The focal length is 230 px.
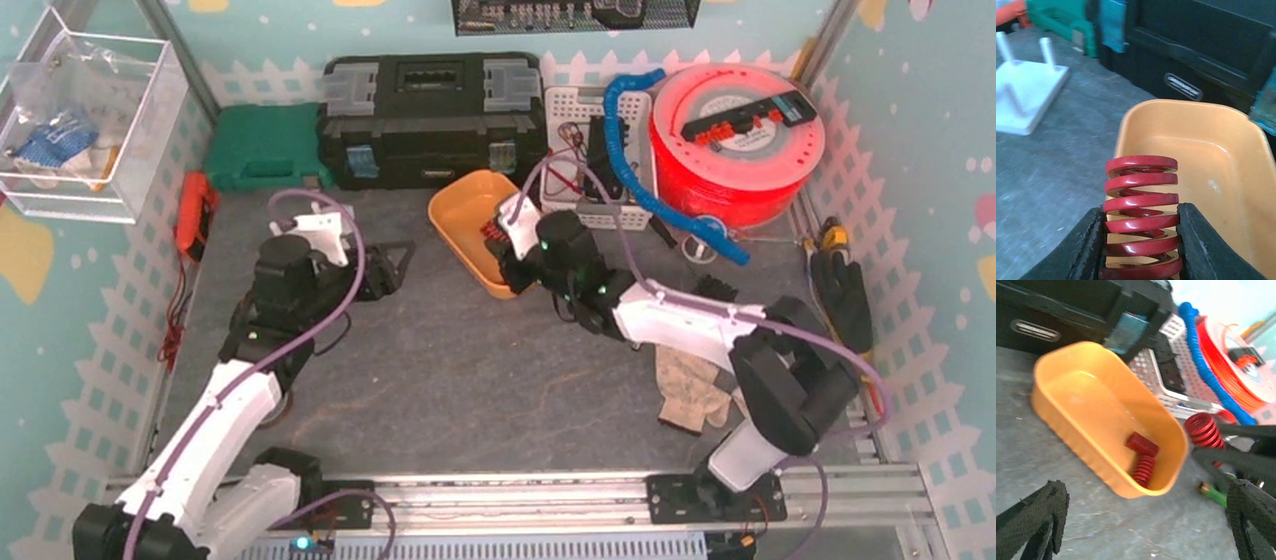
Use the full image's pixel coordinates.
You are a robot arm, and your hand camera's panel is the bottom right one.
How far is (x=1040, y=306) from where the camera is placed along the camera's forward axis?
293 mm

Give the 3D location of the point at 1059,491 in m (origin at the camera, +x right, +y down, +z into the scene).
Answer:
(-0.030, 0.028, 0.091)

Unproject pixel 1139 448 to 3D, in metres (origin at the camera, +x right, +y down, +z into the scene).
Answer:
(0.006, 0.048, 0.381)

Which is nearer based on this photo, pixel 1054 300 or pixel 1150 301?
pixel 1054 300

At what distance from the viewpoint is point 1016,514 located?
0.066 metres

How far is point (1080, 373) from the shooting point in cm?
40.7

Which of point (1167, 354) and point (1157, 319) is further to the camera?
point (1167, 354)

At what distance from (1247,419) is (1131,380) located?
28.4 cm

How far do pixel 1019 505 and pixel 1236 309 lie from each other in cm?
80.9

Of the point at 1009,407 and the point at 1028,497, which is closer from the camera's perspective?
the point at 1028,497

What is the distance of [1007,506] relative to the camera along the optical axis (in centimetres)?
25.3

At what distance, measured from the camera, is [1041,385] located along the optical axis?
28.2 cm

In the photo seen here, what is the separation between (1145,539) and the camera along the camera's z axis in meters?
0.322

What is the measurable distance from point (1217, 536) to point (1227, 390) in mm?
348

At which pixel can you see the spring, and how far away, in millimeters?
(1204, 430), 211 millimeters

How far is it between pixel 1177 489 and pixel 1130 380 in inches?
8.43

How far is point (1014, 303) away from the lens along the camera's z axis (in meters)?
0.282

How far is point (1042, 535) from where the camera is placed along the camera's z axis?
3.29 inches

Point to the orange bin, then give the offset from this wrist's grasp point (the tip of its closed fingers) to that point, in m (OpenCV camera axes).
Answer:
(1058, 379), offset (-0.129, -0.099, 0.276)
